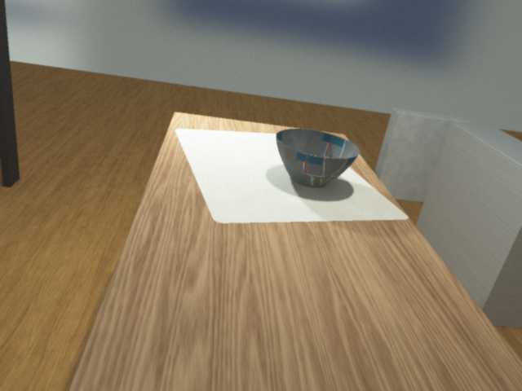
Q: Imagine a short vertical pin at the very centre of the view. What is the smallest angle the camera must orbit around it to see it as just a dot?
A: 65 degrees
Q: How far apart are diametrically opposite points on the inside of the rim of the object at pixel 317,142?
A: 20 centimeters
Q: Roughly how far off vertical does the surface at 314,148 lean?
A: 29 degrees
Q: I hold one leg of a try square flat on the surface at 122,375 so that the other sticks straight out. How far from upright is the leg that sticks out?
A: 0 degrees
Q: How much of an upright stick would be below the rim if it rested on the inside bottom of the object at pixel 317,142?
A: 9 centimeters
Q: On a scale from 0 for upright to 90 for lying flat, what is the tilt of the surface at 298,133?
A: 17 degrees
